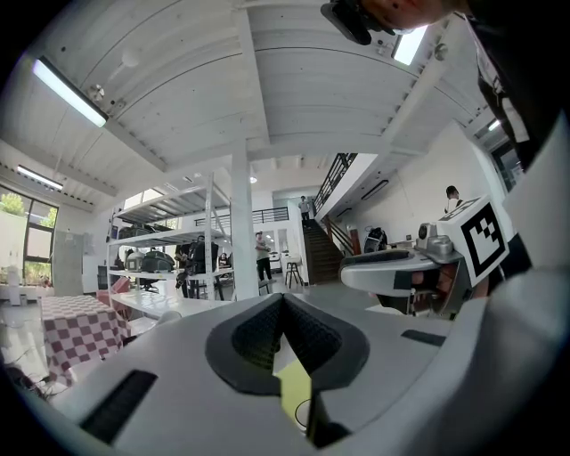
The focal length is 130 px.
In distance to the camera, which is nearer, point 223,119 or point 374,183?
point 223,119

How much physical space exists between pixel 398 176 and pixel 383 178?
0.470 m

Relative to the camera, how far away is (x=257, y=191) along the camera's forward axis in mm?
6436

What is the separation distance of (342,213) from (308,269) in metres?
2.709

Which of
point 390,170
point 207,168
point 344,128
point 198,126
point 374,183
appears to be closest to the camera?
point 198,126

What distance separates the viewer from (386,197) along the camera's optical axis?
11.359 ft

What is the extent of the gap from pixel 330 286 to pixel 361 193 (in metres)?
3.177

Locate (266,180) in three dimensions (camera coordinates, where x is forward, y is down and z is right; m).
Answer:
(6.483, -2.403, -0.836)

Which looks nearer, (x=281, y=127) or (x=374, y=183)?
(x=281, y=127)

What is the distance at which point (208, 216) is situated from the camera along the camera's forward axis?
43.66 inches

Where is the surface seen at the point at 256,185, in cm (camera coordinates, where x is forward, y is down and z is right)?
(650.2, -213.9, -132.9)

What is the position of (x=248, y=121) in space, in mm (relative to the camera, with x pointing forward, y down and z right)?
(1548, -1482, -478)

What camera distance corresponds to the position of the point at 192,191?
1213 millimetres

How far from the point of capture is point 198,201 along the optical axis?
1.494 meters

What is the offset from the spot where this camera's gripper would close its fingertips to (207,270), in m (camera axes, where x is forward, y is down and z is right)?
(0.914, 0.304, -0.654)

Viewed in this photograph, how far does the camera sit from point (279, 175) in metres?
6.469

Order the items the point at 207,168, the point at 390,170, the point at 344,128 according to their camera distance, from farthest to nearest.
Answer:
the point at 390,170
the point at 207,168
the point at 344,128

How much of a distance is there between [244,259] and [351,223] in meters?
4.503

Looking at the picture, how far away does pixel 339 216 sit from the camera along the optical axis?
4.939 m

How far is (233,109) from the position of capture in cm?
132.7

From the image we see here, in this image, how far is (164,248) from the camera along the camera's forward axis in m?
5.191

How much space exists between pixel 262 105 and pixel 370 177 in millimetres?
3399

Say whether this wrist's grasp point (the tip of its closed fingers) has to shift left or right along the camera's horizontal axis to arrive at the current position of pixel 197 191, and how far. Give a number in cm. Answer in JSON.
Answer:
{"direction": "left", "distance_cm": 88.7}

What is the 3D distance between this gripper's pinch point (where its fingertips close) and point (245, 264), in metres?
1.495

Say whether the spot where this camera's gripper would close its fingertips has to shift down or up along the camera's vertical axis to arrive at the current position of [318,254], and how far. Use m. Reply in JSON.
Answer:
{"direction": "down", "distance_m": 0.760}

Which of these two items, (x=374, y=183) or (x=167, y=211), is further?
(x=374, y=183)

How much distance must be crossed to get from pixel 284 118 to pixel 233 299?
2462 mm
